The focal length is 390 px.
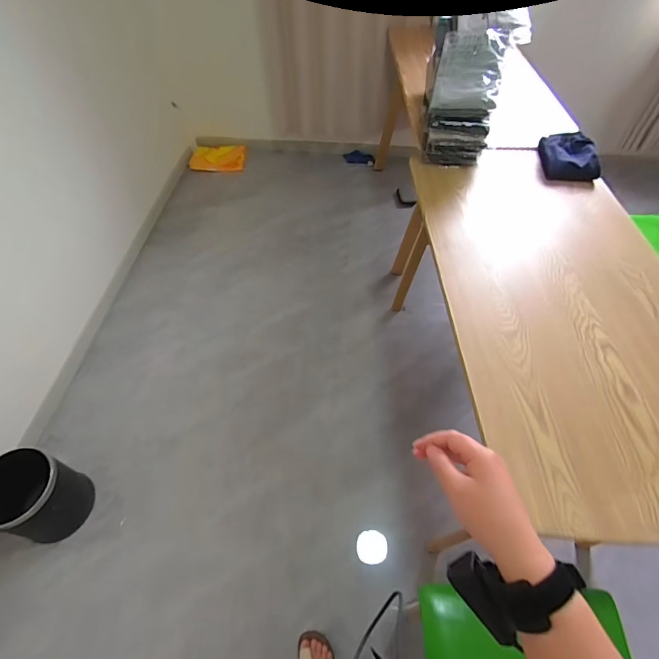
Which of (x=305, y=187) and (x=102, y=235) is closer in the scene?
(x=102, y=235)

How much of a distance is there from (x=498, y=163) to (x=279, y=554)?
4.902ft

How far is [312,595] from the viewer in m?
1.195

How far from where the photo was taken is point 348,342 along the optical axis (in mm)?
1662

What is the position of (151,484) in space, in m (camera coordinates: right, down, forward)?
(-0.626, 0.545, 1.386)

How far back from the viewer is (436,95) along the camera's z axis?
116.1 centimetres

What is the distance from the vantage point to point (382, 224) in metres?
2.262

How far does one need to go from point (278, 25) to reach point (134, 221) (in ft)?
4.329

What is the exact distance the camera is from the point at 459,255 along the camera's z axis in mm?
1042

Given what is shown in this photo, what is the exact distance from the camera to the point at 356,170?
2.621 meters

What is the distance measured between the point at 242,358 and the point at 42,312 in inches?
31.59

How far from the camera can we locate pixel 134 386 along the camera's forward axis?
162.6 centimetres

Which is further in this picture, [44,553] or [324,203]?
[324,203]

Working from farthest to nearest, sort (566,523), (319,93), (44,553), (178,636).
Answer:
1. (319,93)
2. (44,553)
3. (178,636)
4. (566,523)

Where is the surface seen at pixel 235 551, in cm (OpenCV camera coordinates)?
(-30.3, 71.5, 127.0)

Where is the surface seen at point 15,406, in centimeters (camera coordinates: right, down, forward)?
(-114.9, 28.3, 143.8)

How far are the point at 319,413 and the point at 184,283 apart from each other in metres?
0.934

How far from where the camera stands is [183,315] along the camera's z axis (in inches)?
69.63

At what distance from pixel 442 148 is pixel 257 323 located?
991 millimetres

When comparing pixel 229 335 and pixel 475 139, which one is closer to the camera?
pixel 475 139

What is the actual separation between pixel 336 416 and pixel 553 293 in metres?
0.824

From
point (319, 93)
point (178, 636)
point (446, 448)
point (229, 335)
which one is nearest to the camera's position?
point (446, 448)

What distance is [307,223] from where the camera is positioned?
7.570 ft
